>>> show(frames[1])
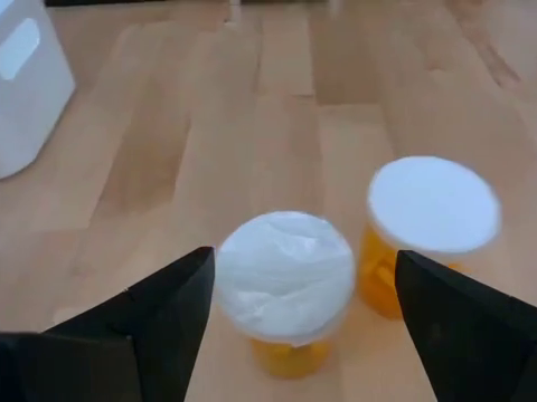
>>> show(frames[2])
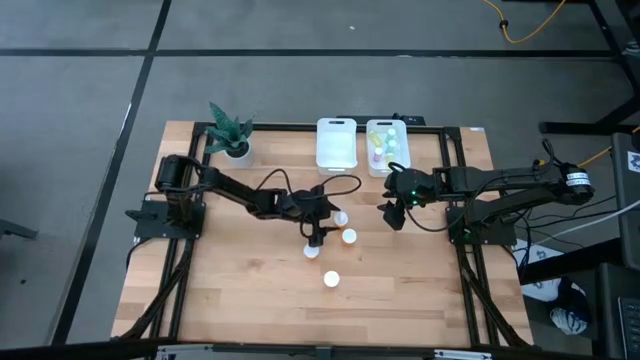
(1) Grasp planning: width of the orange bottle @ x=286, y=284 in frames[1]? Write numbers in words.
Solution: Thirty-nine millimetres.
